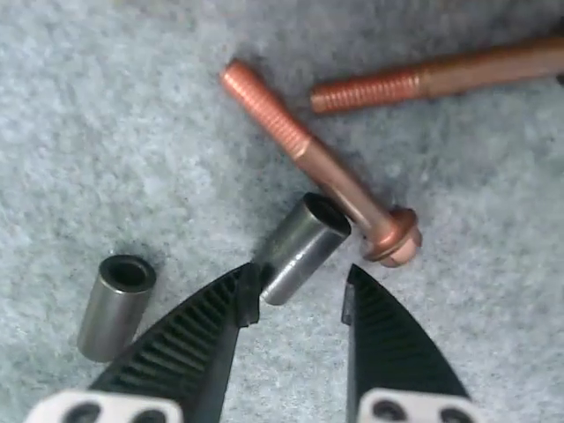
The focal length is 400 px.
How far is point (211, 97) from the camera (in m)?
0.112
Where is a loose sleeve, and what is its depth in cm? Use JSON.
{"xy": [302, 247], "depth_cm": 11.0}
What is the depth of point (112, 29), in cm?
10.5
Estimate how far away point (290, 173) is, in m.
0.122
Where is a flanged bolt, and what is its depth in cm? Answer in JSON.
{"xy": [304, 150], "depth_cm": 10.9}
